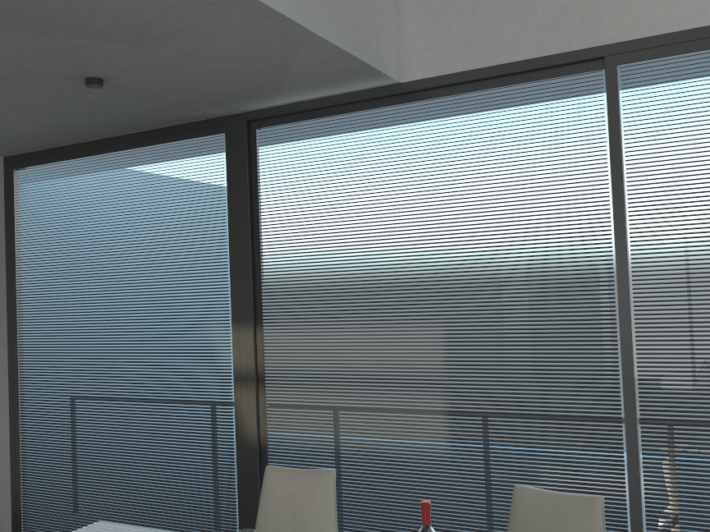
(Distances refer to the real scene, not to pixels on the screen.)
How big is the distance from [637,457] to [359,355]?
1387mm

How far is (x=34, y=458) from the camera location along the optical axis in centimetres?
484

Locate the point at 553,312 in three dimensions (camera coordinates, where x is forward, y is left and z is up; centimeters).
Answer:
(328, -89, -21)

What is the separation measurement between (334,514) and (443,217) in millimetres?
1495

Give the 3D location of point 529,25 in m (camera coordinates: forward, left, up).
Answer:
(3.35, -0.80, 1.11)

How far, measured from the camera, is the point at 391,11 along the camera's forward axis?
3.59 meters

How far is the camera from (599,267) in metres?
3.21

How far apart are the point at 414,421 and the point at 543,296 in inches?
35.0

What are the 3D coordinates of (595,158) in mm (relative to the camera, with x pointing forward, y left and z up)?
(3229, -1066, 479)

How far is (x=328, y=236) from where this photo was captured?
12.6 feet

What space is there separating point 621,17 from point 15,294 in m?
4.10

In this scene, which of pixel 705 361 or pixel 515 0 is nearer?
pixel 705 361

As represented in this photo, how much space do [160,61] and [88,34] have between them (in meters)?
0.41

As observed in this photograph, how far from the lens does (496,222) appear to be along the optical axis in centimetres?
341

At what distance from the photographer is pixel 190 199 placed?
427cm

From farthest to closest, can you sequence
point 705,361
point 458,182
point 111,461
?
point 111,461 → point 458,182 → point 705,361

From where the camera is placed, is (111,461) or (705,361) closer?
(705,361)

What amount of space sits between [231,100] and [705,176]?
2310 mm

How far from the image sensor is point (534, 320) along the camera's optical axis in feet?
10.9

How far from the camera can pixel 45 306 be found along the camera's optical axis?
4828 mm

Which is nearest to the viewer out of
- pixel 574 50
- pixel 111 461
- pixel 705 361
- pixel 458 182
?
pixel 705 361

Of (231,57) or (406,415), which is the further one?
(406,415)

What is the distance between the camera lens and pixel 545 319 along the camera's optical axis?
3.30m
